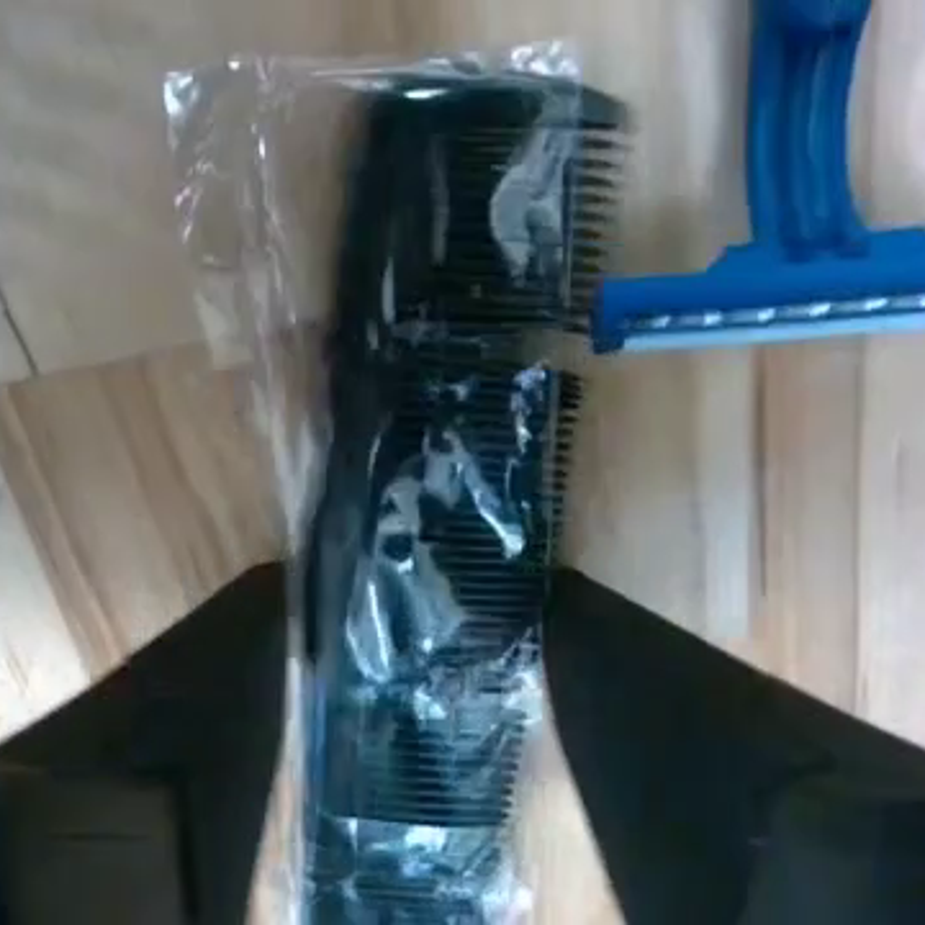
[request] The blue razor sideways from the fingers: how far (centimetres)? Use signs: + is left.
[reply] -3.1
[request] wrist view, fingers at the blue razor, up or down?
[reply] up
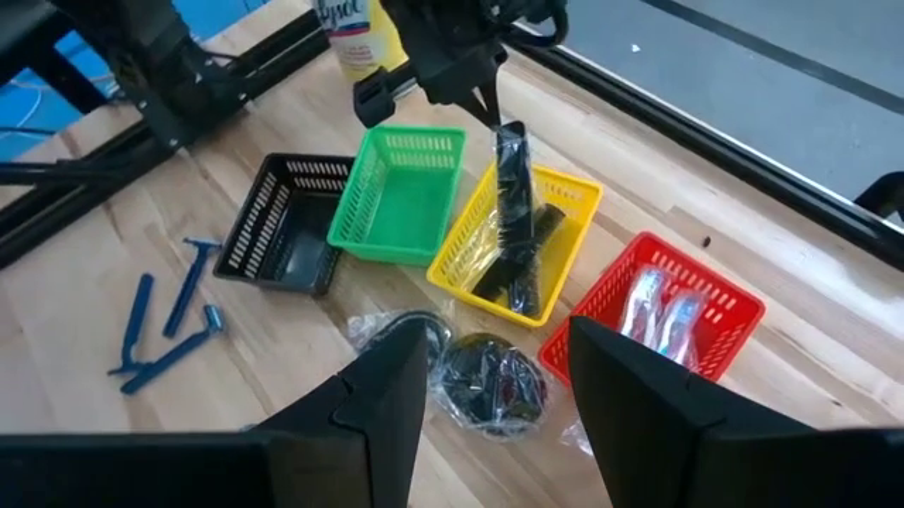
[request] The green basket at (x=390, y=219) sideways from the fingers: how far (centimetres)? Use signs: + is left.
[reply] 8.9
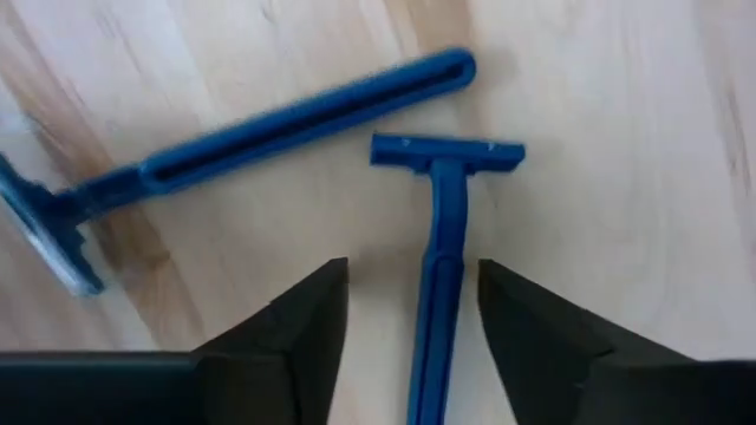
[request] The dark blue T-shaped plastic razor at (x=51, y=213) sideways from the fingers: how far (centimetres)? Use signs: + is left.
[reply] 8.9
